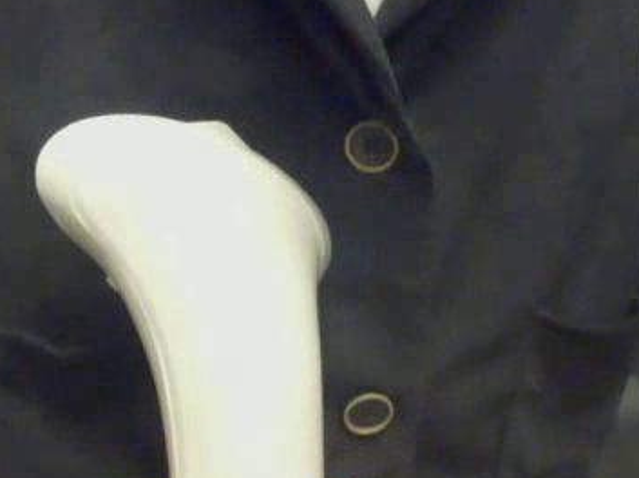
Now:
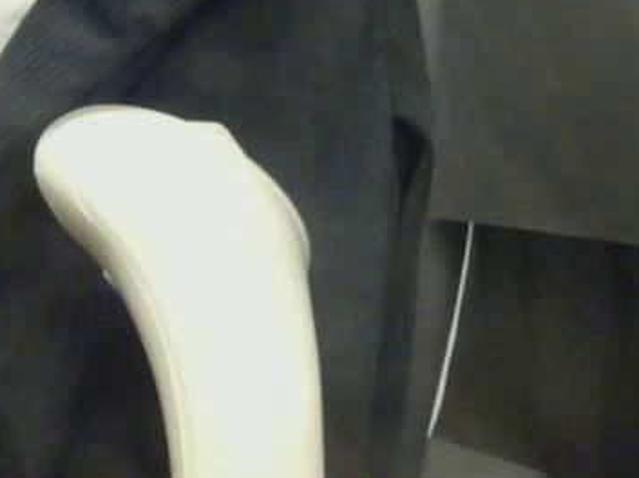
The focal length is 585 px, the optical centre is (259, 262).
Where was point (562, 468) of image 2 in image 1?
out of view
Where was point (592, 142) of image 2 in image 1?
out of view
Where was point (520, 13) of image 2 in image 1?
out of view
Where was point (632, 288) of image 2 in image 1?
out of view
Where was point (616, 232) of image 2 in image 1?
out of view
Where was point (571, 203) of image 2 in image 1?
out of view
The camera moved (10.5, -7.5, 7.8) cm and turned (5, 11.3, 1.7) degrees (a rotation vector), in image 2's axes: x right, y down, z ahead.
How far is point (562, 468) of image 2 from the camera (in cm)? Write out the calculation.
Match in image 1: out of view, so can't triangulate
Estimated depth ~ 67.3 cm
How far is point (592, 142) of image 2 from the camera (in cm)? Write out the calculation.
Match in image 1: out of view, so can't triangulate
Estimated depth ~ 57.3 cm
